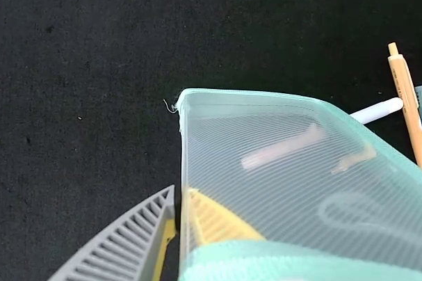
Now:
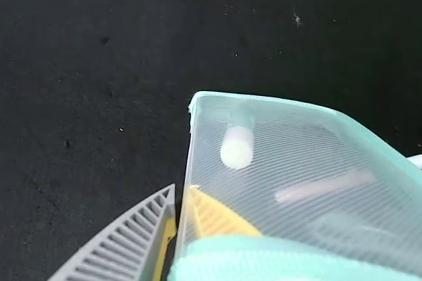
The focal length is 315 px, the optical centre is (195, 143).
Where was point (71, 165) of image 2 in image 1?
[36, 161]
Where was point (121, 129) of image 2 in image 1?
[79, 118]
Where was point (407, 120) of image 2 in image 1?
[366, 69]
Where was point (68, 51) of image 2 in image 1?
[13, 46]
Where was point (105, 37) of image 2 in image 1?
[48, 26]
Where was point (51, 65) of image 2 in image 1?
out of view
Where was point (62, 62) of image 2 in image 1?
[9, 58]
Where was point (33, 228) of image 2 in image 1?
[9, 228]
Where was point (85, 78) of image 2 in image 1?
[35, 71]
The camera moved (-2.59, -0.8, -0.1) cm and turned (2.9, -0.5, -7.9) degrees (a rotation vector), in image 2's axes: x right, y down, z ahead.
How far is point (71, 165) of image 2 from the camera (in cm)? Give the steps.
In image 1: (36, 161)
Lens distortion: small
Without the rotation = (36, 161) rotated by (-2.9, 0.5, 7.9) degrees = (37, 155)
Parallax in x = 37 - 71 = -34 px
Pixels from centre = 37 - 195 = -158 px
Depth = (focal length · move right - pixels from centre · move ahead) / parallax = (315 · (-2.59) - (-158) · (-0.1)) / (-34) = (-815.85 - 15.8) / (-34) = -831.65 / (-34) = 24.5 cm
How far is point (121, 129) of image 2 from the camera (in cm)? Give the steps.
In image 1: (79, 118)
Lens distortion: small
Without the rotation = (79, 118) rotated by (-2.9, 0.5, 7.9) degrees = (86, 119)
Parallax in x = 86 - 121 = -35 px
Pixels from centre = 86 - 195 = -109 px
Depth = (focal length · move right - pixels from centre · move ahead) / parallax = (315 · (-2.59) - (-109) · (-0.1)) / (-35) = (-815.85 - 10.9) / (-35) = -826.75 / (-35) = 23.6 cm
